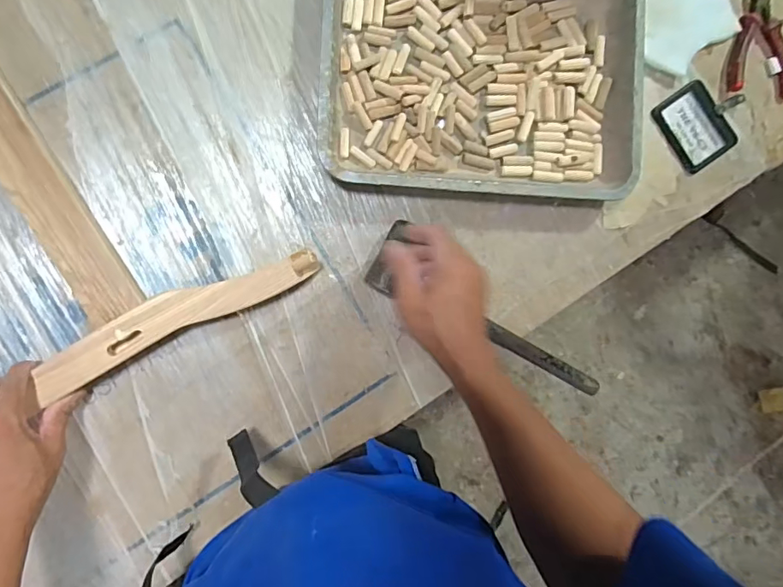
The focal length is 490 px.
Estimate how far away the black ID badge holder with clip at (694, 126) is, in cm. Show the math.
Opposite edges: (671, 94), (715, 160)
Real size ≈ 10.3 cm
Size in the image = √((715 - 671)² + (160 - 94)²) = 79 px
Distance from the camera = focal length · real size / size in the image = 490 · 10.3 / 79 = 63.9 cm
